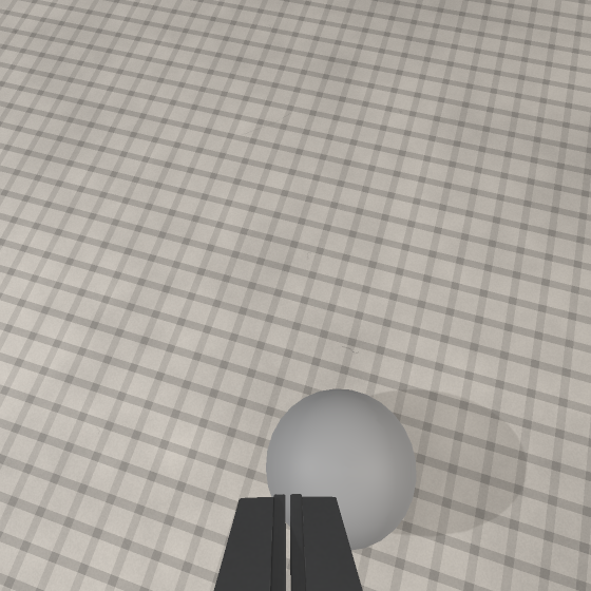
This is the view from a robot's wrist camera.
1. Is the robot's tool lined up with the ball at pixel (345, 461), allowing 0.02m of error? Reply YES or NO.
NO.
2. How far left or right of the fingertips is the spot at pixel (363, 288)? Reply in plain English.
Just about 0.039m to the right.
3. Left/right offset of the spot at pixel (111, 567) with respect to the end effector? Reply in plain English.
0.076m to the left.
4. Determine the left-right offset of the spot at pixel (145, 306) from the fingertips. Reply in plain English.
Close to 0.073m to the left.
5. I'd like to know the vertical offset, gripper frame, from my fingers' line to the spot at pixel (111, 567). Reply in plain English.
Estimate: 0.105m down.
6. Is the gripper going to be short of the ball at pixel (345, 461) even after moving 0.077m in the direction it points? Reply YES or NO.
NO.
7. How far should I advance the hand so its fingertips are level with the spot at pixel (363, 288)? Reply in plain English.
I'd say 0.139m.
